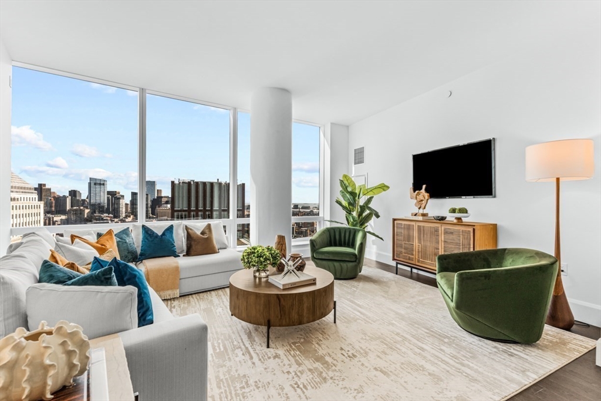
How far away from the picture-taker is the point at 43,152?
385cm

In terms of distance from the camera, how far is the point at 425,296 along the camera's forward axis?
3.48 m

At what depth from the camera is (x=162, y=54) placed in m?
3.46

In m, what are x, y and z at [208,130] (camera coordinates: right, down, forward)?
(-1.62, -1.23, 5.05)

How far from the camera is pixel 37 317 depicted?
3.91 feet

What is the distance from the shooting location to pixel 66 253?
8.21 feet

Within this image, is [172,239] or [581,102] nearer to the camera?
[581,102]

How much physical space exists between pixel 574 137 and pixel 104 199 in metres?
5.84

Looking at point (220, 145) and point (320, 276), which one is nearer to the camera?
point (320, 276)

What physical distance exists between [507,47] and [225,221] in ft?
15.2

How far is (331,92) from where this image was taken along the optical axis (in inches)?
180

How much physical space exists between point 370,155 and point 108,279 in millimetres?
5061

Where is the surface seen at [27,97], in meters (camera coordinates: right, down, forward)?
(-3.58, -1.35, 3.77)

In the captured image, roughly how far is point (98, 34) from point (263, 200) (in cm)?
279

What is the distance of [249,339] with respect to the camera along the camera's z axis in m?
2.41

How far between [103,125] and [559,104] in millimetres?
5720

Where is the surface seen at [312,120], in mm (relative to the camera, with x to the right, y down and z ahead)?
(253, -1678, 6039)

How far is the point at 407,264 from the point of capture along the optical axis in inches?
168

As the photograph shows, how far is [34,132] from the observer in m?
3.80

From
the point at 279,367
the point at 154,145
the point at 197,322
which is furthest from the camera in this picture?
the point at 154,145

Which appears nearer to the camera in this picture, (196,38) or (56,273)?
(56,273)

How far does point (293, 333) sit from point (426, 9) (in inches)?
124

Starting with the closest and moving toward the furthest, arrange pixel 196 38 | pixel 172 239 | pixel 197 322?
pixel 197 322, pixel 196 38, pixel 172 239
